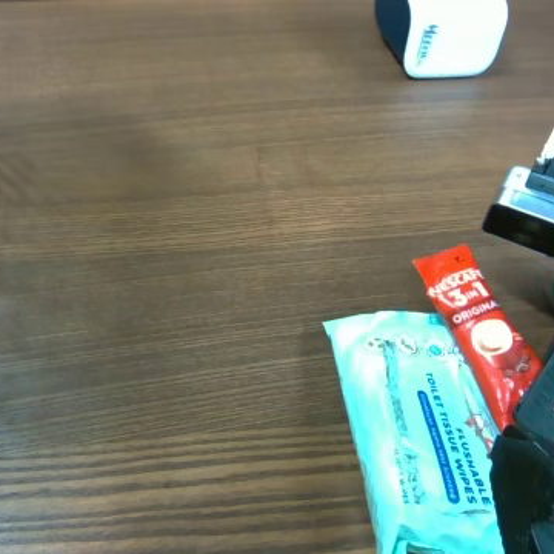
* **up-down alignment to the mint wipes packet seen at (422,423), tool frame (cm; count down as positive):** 7
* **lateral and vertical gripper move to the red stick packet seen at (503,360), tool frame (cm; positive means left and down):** (-12, 6)
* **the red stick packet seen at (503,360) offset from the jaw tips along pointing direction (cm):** 11
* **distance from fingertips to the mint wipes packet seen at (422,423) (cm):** 14
